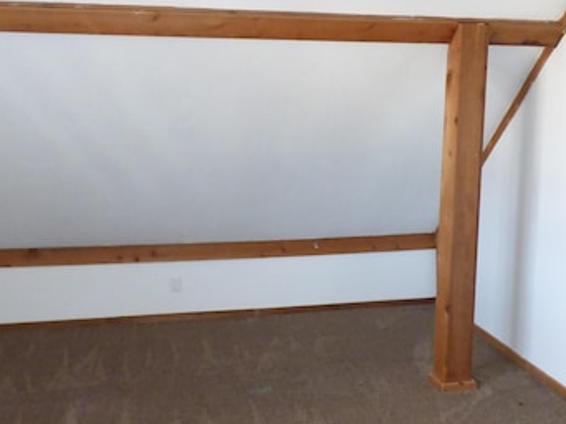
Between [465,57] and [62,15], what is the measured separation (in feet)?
5.47

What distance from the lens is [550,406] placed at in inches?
118

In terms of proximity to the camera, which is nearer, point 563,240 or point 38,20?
point 38,20

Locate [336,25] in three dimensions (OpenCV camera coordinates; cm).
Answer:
(22, -77, 277)

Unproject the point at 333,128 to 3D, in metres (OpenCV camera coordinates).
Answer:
(0.26, -0.43, 3.45)

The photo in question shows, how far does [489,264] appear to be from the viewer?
154 inches

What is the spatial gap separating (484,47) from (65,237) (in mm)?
2595

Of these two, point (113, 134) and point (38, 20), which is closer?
point (38, 20)

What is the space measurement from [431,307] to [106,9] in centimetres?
297

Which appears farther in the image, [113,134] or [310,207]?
[310,207]

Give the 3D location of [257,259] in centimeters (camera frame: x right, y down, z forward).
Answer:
(-17, 31, 434)

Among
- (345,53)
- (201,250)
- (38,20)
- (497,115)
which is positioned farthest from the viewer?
(201,250)

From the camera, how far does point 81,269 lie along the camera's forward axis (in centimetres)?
414

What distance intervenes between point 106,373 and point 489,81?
8.08ft

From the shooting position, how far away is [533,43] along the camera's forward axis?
3067 millimetres

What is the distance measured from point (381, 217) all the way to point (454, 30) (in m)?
1.61

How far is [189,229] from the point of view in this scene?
13.5ft

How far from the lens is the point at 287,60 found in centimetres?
300

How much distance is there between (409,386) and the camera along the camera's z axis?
10.6 ft

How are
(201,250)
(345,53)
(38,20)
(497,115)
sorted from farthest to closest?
1. (201,250)
2. (497,115)
3. (345,53)
4. (38,20)

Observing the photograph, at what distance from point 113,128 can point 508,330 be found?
2370 mm

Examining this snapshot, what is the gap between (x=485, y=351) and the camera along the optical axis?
147 inches

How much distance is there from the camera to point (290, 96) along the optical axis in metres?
3.20
